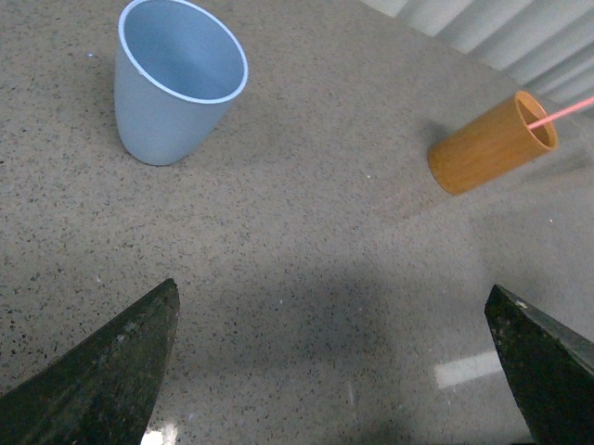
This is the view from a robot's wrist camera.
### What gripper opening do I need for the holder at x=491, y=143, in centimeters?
7 cm.

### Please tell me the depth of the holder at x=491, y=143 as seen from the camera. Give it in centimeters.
43 cm.

